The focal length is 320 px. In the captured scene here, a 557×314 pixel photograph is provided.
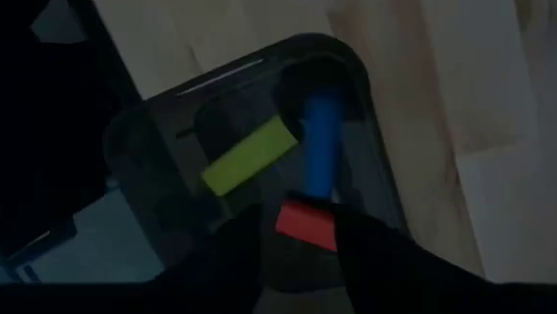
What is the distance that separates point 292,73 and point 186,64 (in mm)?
76

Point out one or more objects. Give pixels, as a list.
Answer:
- red block (307, 225)
- grey tray (151, 152)

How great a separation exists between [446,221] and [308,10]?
0.159 m

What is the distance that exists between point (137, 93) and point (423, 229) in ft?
0.740

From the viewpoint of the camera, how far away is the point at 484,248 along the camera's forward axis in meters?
0.207

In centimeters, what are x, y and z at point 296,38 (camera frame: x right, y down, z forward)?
(1.1, -7.2, 19.2)

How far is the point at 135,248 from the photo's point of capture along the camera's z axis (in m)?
1.364

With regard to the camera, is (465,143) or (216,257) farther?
(465,143)

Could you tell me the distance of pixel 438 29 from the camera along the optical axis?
17.4cm

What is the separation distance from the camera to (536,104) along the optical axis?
174 millimetres

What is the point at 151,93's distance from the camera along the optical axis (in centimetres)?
23.1

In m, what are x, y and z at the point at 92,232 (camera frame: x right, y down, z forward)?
(-0.836, 0.341, 1.383)

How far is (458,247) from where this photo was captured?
0.693 feet

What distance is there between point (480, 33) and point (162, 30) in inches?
7.55

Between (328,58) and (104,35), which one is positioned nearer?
(328,58)

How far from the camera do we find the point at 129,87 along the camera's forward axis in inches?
9.17

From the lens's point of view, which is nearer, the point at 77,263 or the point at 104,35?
the point at 104,35

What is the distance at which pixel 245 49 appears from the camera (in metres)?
0.203
